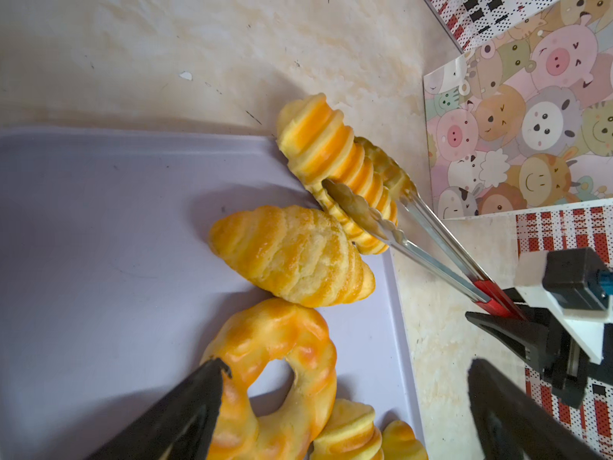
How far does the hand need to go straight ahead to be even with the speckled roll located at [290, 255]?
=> around 0.079 m
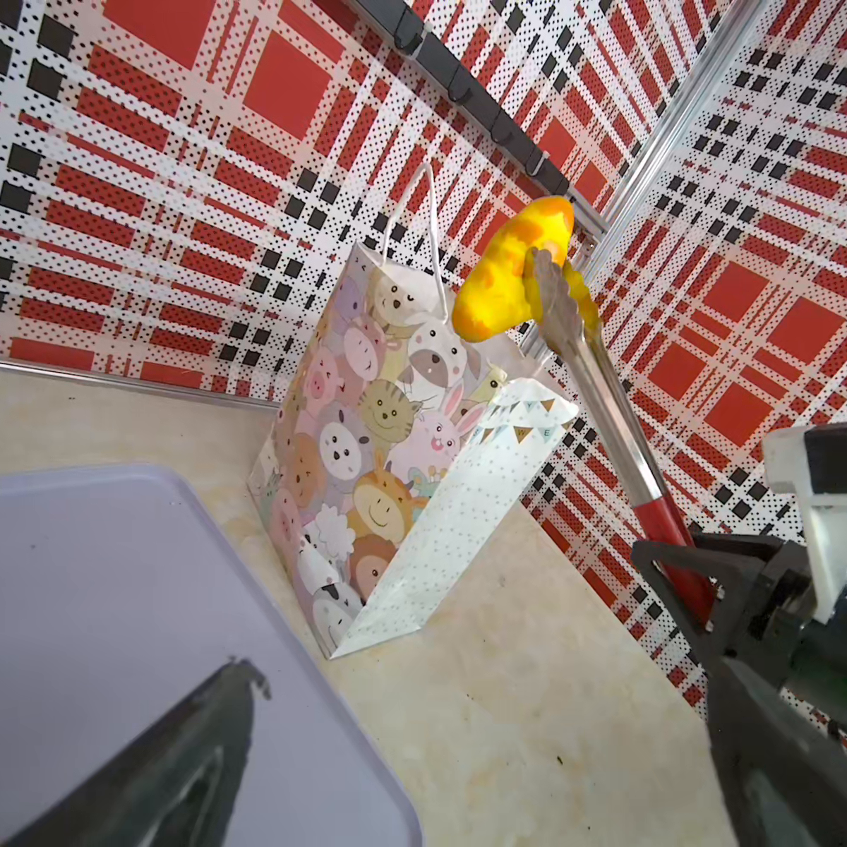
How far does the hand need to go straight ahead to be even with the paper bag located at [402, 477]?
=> around 0.246 m
